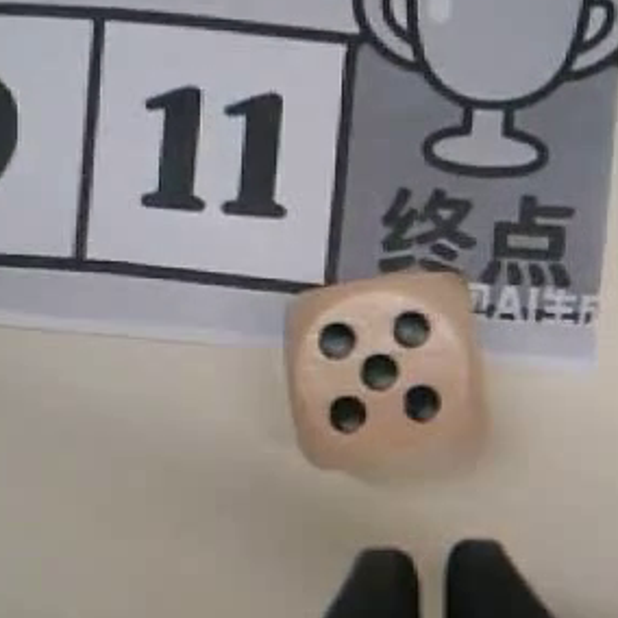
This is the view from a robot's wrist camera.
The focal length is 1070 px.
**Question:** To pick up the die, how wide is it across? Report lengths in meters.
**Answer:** approximately 0.030 metres

